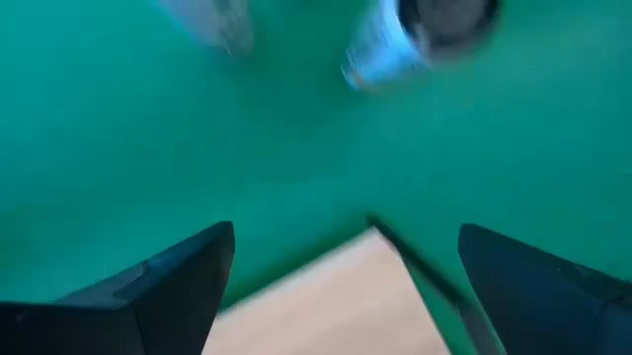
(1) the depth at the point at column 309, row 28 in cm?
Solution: roughly 29.6 cm
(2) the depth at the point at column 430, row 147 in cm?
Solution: roughly 32.1 cm
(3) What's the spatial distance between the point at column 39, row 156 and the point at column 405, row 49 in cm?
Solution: roughly 32.5 cm
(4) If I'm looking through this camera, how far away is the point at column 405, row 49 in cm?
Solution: roughly 15.7 cm
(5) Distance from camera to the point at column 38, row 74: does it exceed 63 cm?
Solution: no
